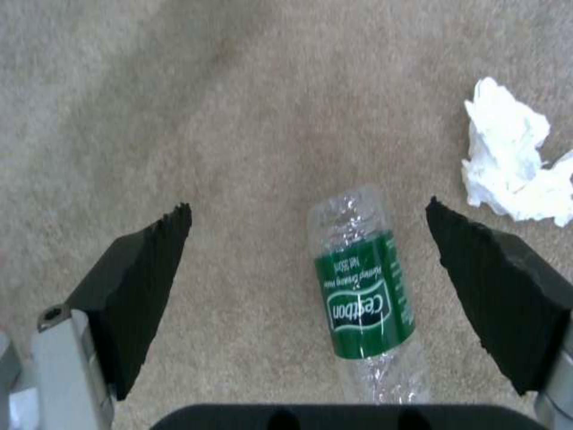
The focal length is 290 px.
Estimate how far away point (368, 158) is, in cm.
26.3
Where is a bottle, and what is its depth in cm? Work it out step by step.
Location: (381, 363)
Opposite edges: (326, 309), (406, 291)
Apparent span = √((406 − 326)² + (309 − 291)²) = 82 px
Physical span ≈ 5.6 cm
Distance from the camera = focal length × physical span / apparent span = 290 × 5.6 / 82 = 19.8 cm
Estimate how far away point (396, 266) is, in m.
0.202
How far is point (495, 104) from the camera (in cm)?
24.0
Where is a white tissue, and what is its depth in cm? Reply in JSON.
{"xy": [504, 177], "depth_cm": 23.2}
